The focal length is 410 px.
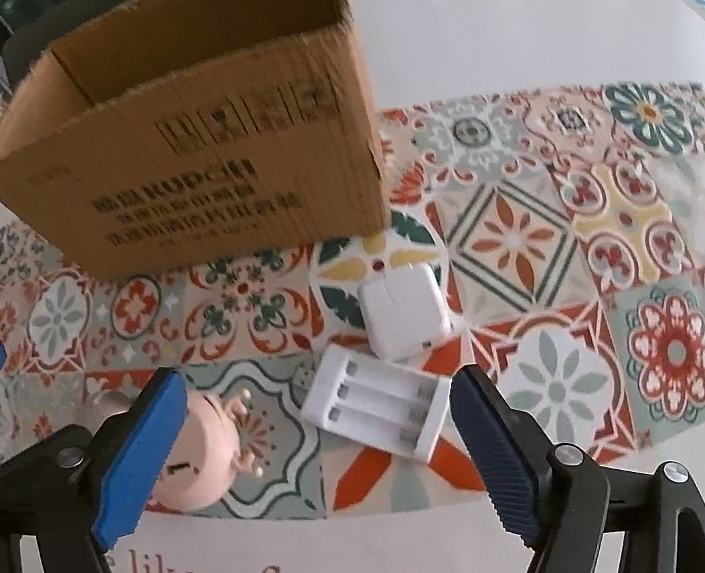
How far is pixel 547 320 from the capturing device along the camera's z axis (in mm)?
227

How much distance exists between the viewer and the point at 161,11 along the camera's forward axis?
223 mm

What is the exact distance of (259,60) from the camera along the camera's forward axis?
5.45 inches

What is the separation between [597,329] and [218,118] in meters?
0.237

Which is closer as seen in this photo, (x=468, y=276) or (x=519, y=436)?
(x=519, y=436)

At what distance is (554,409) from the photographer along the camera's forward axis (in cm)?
20.6

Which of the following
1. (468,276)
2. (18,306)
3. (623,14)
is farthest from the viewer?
(623,14)

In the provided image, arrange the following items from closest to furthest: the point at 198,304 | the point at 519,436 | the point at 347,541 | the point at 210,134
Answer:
the point at 519,436 < the point at 210,134 < the point at 347,541 < the point at 198,304

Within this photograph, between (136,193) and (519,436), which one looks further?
(136,193)

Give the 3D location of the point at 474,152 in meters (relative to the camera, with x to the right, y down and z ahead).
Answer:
(0.092, -0.098, 0.287)

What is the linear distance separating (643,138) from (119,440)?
38.6 centimetres

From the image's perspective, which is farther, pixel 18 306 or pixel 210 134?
pixel 18 306

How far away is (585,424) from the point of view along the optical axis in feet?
0.649

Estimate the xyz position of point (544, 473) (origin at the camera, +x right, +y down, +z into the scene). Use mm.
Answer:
(41, 39, 74)

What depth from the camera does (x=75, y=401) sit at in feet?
0.836

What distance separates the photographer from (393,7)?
398 millimetres

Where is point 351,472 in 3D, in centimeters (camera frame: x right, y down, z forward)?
(0.1, 10.2, 21.2)

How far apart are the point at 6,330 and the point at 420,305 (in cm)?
38.1

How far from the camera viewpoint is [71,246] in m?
0.236

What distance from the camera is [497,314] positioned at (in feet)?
0.772

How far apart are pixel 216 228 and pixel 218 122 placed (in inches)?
3.46

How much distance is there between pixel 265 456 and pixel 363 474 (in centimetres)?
5.8

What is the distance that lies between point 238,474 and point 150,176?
6.89 inches
